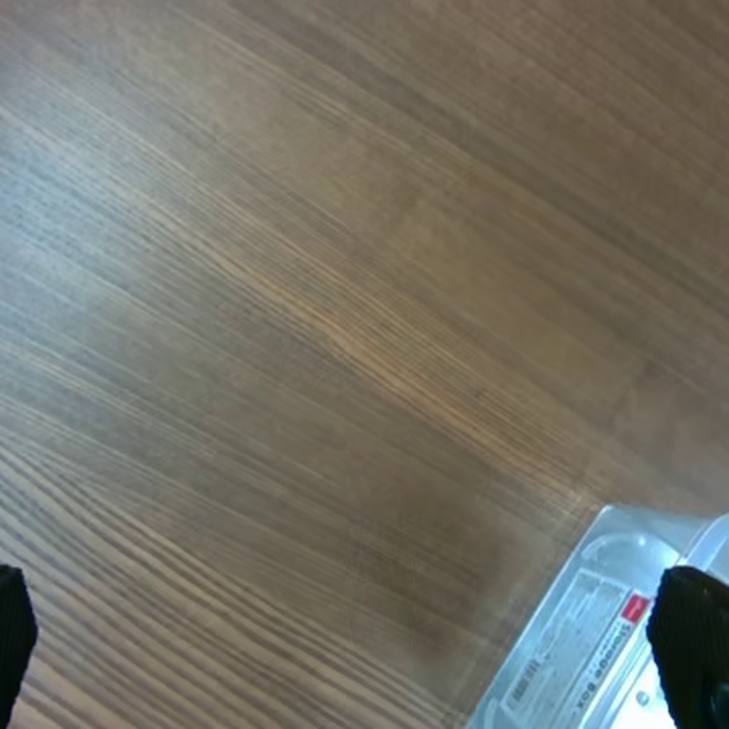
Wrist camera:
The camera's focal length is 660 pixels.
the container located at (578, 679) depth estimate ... 10.6 inches
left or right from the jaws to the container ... right
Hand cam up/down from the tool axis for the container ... down
